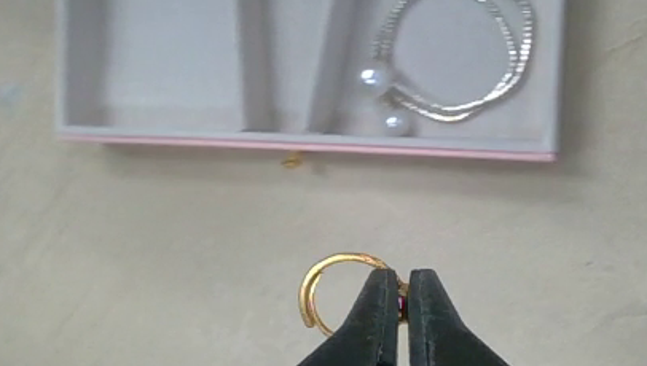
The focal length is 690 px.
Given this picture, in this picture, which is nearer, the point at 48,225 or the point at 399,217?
the point at 399,217

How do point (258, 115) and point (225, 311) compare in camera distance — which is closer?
point (258, 115)

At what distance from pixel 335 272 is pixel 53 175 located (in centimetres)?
15.7

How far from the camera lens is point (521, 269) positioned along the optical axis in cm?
27.6

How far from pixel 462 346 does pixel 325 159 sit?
21.7 cm

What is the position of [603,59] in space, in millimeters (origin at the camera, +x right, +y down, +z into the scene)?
(111, -49, 265)

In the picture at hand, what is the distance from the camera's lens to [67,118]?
1.073 ft

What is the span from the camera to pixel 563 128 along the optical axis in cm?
27.1

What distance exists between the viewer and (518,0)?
269 mm

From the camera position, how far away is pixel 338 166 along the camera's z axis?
12.10 inches

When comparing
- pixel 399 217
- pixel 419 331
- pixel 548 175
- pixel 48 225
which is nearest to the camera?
pixel 419 331

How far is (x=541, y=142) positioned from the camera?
24.5 cm

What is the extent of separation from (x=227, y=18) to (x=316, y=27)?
44 millimetres

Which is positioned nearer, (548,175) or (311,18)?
(548,175)

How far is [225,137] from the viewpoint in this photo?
29.5 centimetres

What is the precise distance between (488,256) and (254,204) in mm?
110

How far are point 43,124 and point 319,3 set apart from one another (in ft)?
0.525

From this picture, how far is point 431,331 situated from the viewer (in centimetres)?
10.1

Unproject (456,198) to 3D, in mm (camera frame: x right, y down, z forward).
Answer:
(56, 6, 287)

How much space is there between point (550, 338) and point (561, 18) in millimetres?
126

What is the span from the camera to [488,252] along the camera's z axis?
281 mm

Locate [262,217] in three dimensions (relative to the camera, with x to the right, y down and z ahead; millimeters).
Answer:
(-27, 16, 321)

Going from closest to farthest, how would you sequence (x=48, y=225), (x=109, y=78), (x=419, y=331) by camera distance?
(x=419, y=331) < (x=109, y=78) < (x=48, y=225)
